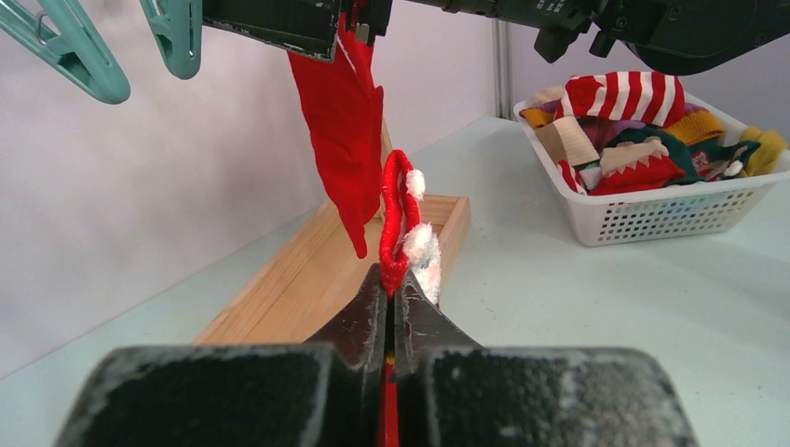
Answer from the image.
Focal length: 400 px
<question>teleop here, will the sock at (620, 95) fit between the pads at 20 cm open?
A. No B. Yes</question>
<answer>B</answer>
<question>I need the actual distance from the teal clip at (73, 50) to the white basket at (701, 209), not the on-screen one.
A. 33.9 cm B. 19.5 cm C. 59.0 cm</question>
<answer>C</answer>
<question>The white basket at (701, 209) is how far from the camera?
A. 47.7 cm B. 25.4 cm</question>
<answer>A</answer>
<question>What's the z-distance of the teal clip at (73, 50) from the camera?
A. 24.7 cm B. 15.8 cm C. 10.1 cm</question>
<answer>B</answer>
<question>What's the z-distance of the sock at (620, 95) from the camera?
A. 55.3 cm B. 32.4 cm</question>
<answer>A</answer>
